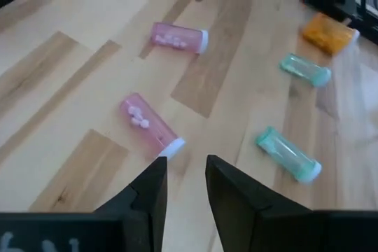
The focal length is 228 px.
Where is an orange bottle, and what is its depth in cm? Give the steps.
Position in the image: (329, 35)
Opposite edges: (305, 24), (346, 45)
Size in the image = sqrt((346 - 305)^2 + (45 - 24)^2) = 46 px
Actual size: about 7.1 cm
Distance from the camera = focal length * actual size / size in the image = 228 * 7.1 / 46 = 35.2 cm
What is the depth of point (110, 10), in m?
0.26
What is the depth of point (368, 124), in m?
0.33
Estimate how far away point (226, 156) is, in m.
0.22
